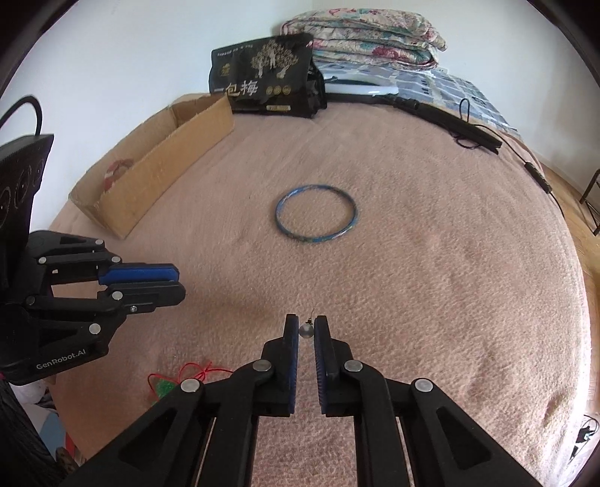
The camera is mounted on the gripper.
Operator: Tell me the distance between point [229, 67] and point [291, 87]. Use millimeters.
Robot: I'd say 154 millimeters.
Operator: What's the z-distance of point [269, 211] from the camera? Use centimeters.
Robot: Point [269, 211] sits about 20.3 centimeters away.
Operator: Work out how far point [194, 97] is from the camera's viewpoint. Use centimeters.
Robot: That's 50.6 centimeters.
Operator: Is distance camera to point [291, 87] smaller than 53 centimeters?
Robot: yep
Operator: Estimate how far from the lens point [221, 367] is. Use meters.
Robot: Around 0.133 meters.
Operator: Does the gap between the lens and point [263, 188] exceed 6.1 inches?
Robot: yep
